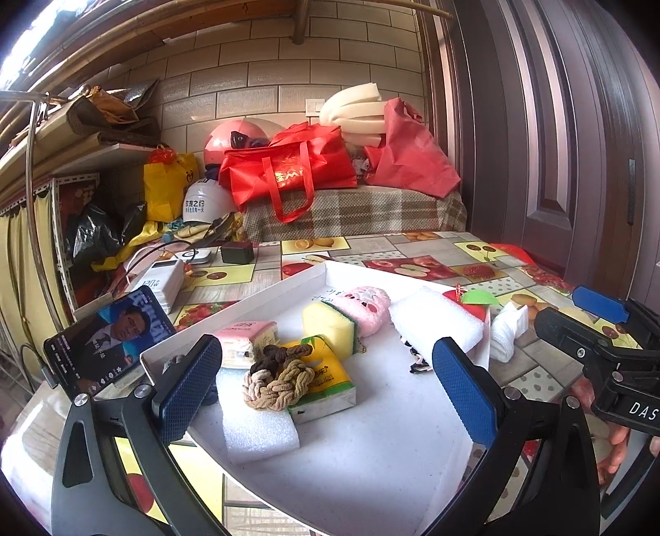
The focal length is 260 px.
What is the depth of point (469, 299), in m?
0.249
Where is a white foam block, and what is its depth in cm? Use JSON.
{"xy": [425, 317], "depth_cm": 21.0}
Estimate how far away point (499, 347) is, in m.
0.208
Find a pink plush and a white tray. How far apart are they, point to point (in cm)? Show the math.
Pink plush: pixel (365, 304), depth ≈ 26.6 cm
White tray: pixel (381, 466), depth ≈ 13.0 cm
Difference across the image ≈ 9.5 cm
Depth difference = 26.6 - 13.0 = 13.6 cm
Distance = √(difference across the image² + depth difference²) = √(9.5² + 13.6²) = 16.6 cm
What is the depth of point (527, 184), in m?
0.648
